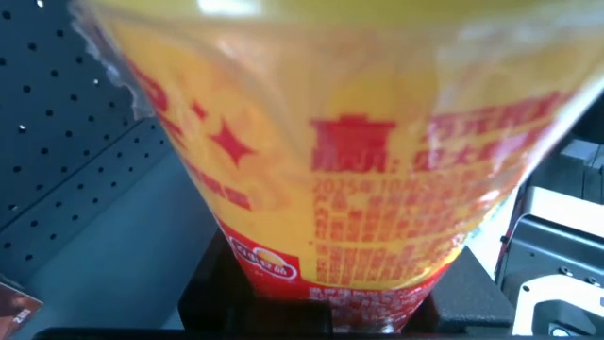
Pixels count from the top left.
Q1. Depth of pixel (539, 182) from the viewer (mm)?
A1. It's 435 mm away.

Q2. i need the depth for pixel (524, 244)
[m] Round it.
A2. About 0.40 m.

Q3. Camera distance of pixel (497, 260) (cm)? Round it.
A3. I'd estimate 41 cm.

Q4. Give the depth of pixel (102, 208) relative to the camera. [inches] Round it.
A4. Pixel (102, 208) sits about 13 in away.

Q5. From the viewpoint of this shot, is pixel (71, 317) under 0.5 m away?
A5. yep

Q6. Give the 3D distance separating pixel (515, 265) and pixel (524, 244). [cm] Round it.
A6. About 4 cm, straight-line.

